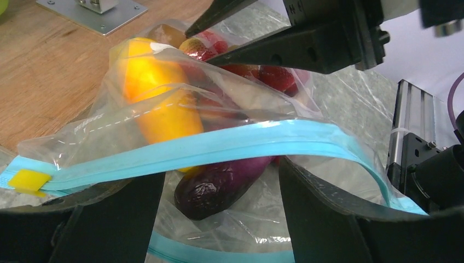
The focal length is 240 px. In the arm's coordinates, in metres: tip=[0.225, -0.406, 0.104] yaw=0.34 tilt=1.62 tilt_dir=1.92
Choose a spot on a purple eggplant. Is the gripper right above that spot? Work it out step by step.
Purple eggplant: pixel (208, 192)
Where the gripper would land: (206, 193)
Error right in the picture ≈ 0.002 m
Error up in the picture ≈ 0.002 m
Picture right, in the arm's axes = (cos(yaw), sin(yaw)) = (cos(0.34), sin(0.34)) = (0.943, 0.333)
Picture up, in the arm's axes = (-sin(yaw), cos(yaw)) = (-0.333, 0.943)
Move = error right × picture right + error up × picture up = 0.002 × (0.943, 0.333) + 0.002 × (-0.333, 0.943) = (0.001, 0.003) m
New position = tip + move = (0.225, -0.406) + (0.001, 0.003) = (0.226, -0.403) m
Distance to move = √(0.001² + 0.003²) = 0.003 m
Lined up (within 0.02 m)? 0.003 < 0.02, so yes
